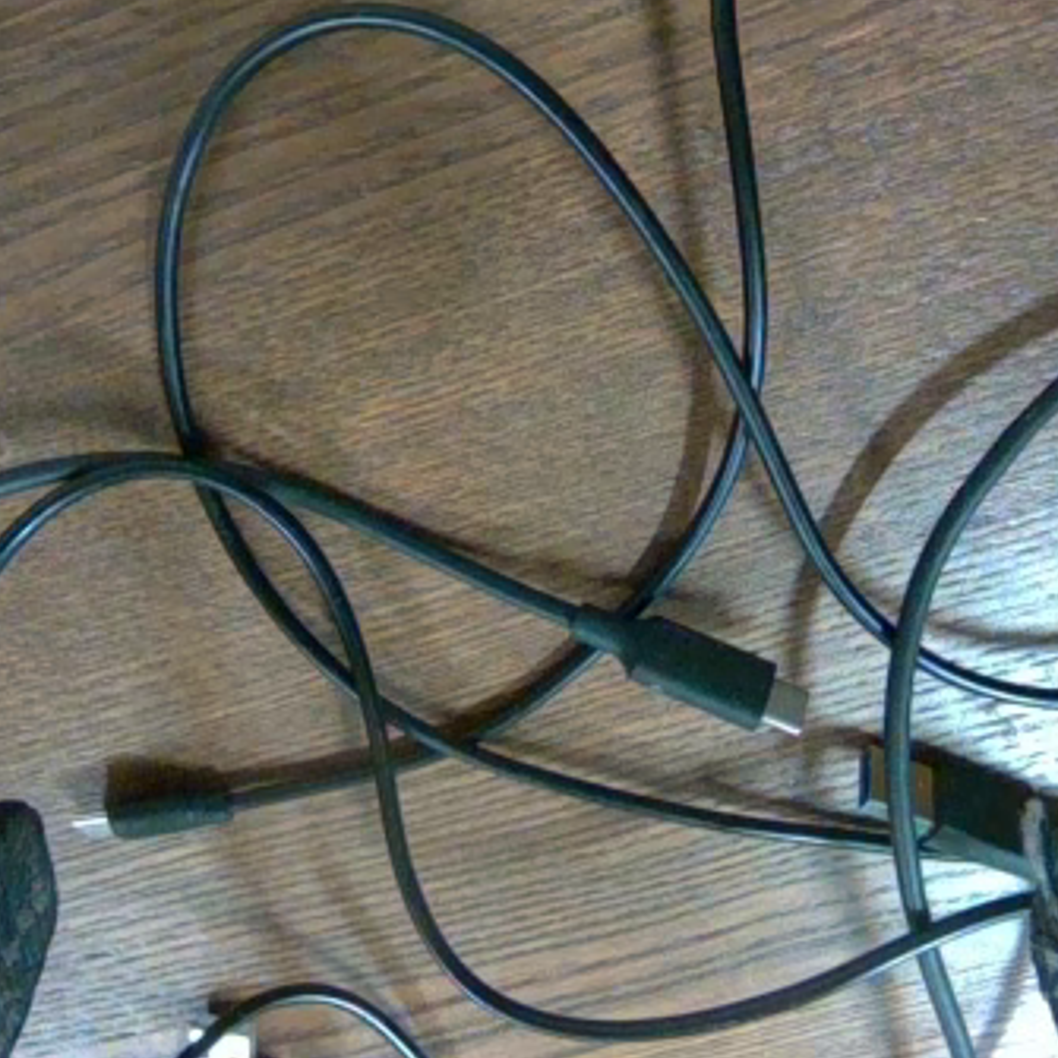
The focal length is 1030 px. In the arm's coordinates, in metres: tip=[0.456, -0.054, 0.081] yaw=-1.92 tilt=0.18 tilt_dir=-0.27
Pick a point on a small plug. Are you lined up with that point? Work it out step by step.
Small plug: pixel (683, 664)
Going straight down, the gripper lands at: (562, 566)
Error right in the picture: about 0.021 m
Error up in the picture: about -0.015 m
Picture right, in the arm's axes = (cos(yaw), sin(yaw)) = (cos(-1.92), sin(-1.92)) = (-0.342, -0.940)
Picture up, in the arm's axes = (-sin(yaw), cos(yaw)) = (0.940, -0.342)
Move = error right * picture right + error up * picture up = 0.021 * (-0.342, -0.940) + (-0.015) * (0.940, -0.342) = (-0.021, -0.015) m
Target = tip + move = (0.456, -0.054) + (-0.021, -0.015) = (0.435, -0.069) m
Distance to move = sqrt((-0.021)^2 + (-0.015)^2) = 0.026 m
Lined up (within 0.02 m)? 0.026 >= 0.02, so no
